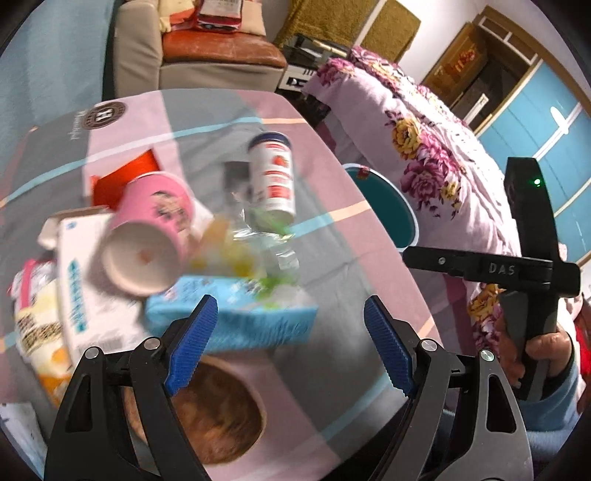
1. depth of the sofa near (207,55)
In inches, please. Round it. Number only.
28
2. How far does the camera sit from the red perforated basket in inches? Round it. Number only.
not in frame
3. What's the depth of the light blue carton in this frame in inches? Round it. Number only.
5
